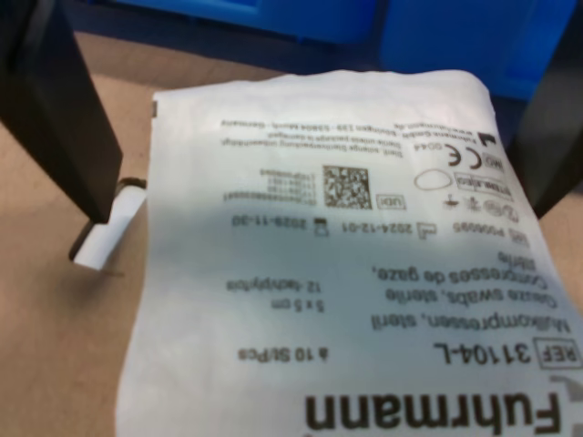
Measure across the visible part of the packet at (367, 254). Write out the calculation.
Actual size ≈ 6.9 cm
Edges: (148, 254), (549, 254)
Size in pixels = 549 − 148 = 401 px
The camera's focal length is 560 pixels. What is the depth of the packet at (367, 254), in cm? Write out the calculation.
Depth = focal length × actual size / size in pixels = 560 × 6.9 / 401 = 9.6 cm
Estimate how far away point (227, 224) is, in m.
0.09
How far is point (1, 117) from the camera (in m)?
0.09
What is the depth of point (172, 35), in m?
0.18
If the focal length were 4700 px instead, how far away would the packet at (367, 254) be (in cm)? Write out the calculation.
Depth = focal length × actual size / size in pixels = 4700 × 6.9 / 401 = 80.9 cm
